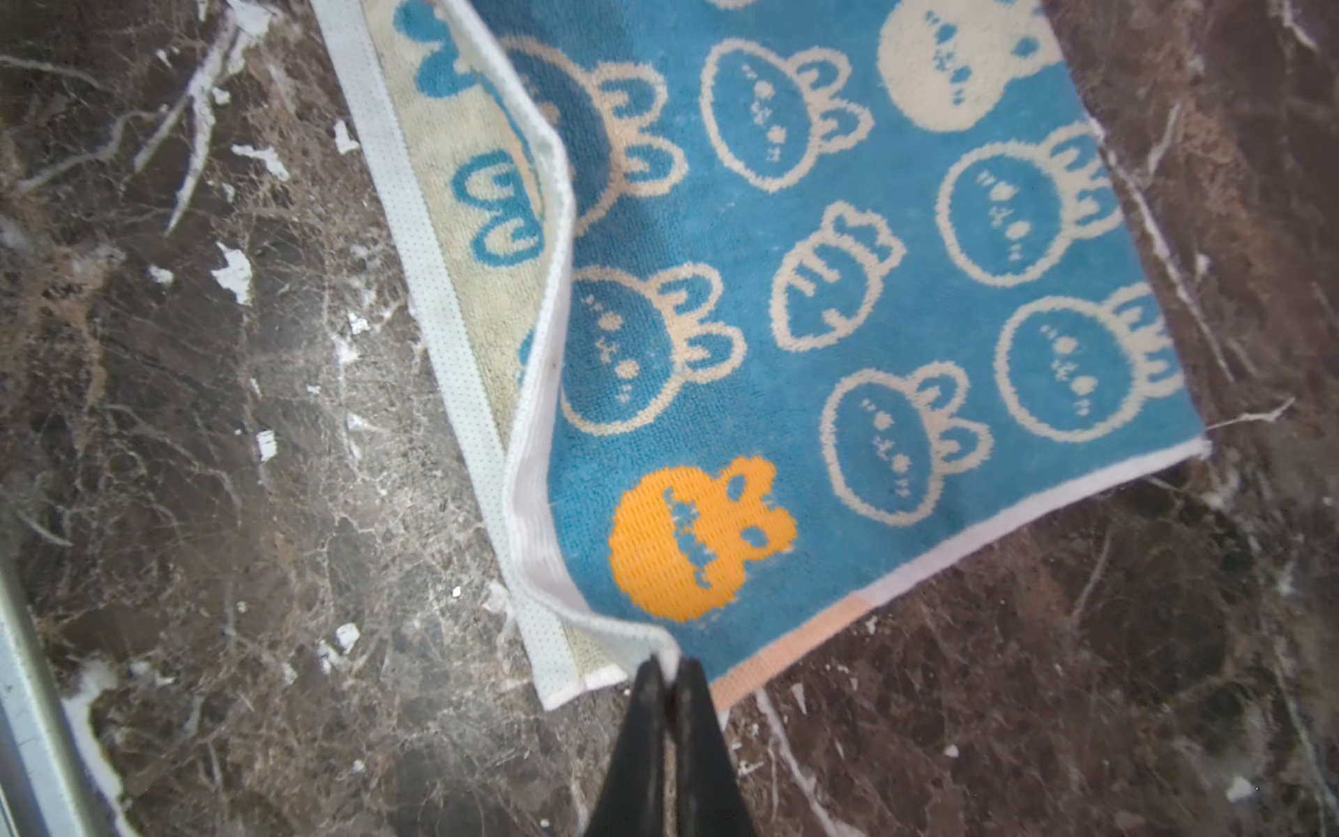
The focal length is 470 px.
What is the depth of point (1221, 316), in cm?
19.2
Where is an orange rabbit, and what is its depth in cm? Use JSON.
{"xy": [695, 538], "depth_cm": 15.6}
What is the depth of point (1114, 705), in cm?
17.7
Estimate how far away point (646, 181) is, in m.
0.162
